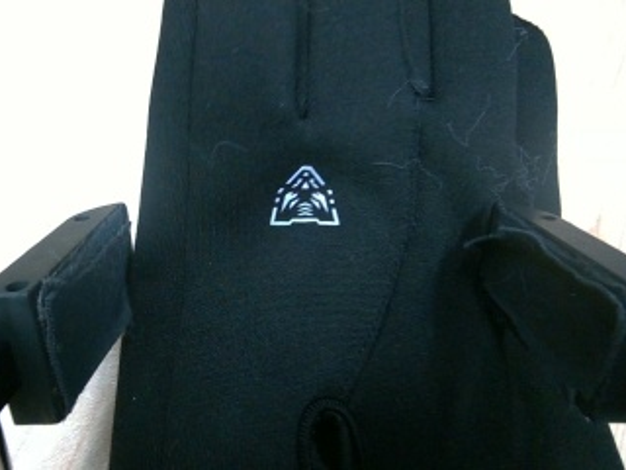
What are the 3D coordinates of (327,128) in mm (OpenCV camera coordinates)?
(3, -26, 106)

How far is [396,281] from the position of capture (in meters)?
0.099

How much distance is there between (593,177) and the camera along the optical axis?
0.133m

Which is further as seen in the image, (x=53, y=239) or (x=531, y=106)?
(x=531, y=106)

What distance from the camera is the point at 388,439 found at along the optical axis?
0.090 meters

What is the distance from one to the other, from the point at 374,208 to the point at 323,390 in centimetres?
4.3

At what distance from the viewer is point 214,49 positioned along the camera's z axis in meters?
0.107

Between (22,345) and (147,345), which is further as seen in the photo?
(147,345)

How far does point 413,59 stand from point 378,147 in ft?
0.096

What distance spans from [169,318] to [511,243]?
0.074 m

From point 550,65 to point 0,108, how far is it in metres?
0.157

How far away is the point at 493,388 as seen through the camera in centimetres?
9.6

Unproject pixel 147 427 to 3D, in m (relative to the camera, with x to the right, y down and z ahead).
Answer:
(-0.033, 0.039, 0.083)

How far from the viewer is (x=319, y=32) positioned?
0.116m

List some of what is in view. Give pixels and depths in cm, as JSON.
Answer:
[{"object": "black glove", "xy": [323, 294], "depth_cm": 9.4}]

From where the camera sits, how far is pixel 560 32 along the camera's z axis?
148 mm

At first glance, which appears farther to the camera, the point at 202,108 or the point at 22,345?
the point at 202,108

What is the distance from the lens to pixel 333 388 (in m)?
0.090
